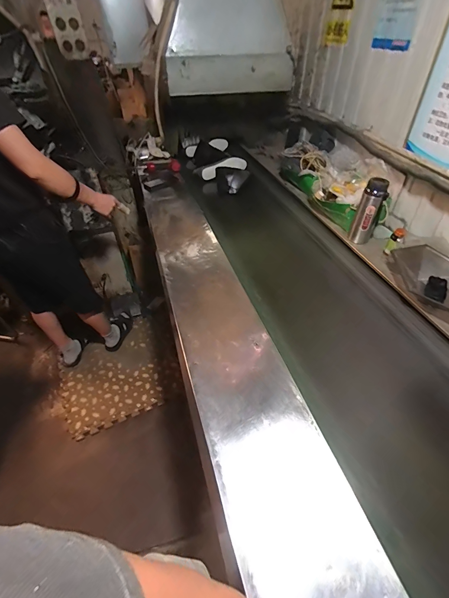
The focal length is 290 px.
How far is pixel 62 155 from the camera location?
1636 mm

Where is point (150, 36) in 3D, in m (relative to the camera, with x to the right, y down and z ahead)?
(-0.423, -1.490, 1.706)

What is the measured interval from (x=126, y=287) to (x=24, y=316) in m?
0.64

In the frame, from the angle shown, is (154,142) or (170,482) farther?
(154,142)

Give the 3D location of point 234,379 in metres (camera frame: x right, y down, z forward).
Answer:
(0.023, 0.183, 0.661)

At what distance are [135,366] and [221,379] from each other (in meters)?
1.07

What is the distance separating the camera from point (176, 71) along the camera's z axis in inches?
52.30

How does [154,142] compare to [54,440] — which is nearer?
[54,440]

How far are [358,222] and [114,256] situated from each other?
1.37 meters

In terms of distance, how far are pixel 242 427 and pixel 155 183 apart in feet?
4.34

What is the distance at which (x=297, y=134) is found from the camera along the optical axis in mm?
1659

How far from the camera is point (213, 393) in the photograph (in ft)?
2.12

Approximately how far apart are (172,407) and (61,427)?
513 mm

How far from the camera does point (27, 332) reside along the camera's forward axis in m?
1.83

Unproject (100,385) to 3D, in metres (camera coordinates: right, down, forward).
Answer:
(-0.638, 0.448, 1.505)

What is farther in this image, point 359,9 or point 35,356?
point 35,356

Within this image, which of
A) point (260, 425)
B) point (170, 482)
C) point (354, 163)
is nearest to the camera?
point (260, 425)

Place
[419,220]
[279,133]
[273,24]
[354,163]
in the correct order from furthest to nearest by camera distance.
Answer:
[279,133], [273,24], [354,163], [419,220]

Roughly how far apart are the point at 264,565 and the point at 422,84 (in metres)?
1.35

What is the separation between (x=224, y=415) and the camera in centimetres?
60.8

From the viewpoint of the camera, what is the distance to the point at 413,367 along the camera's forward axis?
2.378 feet

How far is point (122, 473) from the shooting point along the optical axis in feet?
4.11

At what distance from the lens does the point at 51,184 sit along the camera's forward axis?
0.96 m
